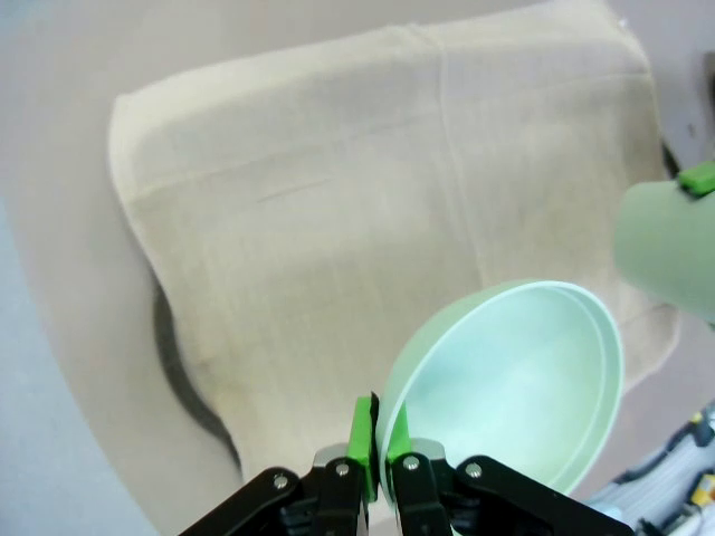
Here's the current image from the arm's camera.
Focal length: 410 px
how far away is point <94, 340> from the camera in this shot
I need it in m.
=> Roughly 0.231 m.
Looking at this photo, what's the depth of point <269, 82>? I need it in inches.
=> 8.9 in from the camera.
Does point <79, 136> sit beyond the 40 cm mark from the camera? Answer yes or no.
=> No
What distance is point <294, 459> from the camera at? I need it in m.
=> Approximately 0.267 m.
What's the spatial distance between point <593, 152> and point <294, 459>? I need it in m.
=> The distance is about 0.336 m.
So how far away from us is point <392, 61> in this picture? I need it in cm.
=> Looks like 23.4 cm.
